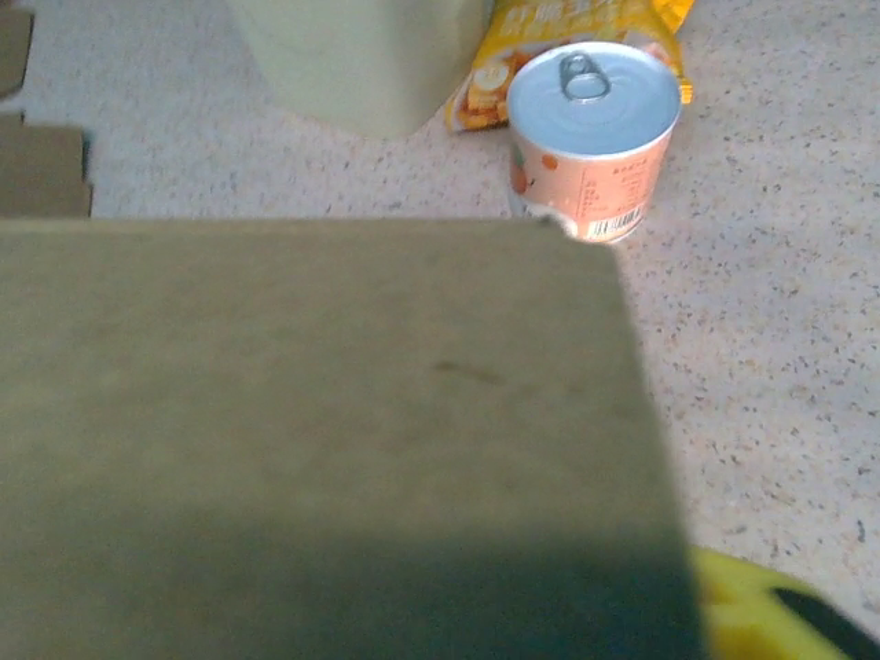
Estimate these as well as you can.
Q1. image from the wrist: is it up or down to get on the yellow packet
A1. Up.

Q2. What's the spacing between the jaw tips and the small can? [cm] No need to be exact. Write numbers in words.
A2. Twenty-one centimetres.

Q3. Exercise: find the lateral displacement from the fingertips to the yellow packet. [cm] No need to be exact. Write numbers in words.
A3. Right by five centimetres.

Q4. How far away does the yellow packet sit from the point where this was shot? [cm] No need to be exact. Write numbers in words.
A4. Thirty-two centimetres.

